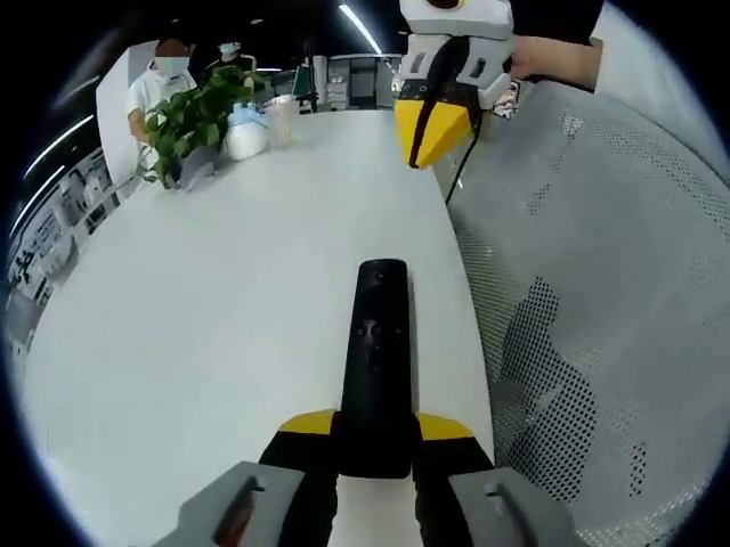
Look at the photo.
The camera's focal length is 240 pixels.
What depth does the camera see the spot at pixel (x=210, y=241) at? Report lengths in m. The spot at pixel (x=210, y=241) sits about 0.238 m away.
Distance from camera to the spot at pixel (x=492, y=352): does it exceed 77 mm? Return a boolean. true
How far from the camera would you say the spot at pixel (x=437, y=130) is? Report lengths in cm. Roughly 11.8 cm from the viewpoint.
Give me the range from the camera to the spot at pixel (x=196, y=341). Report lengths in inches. It's about 6.0 in away.
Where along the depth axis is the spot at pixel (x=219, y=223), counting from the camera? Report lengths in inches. 10.3 in, roughly.
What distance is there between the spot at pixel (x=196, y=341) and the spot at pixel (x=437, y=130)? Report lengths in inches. Just about 9.1 in.
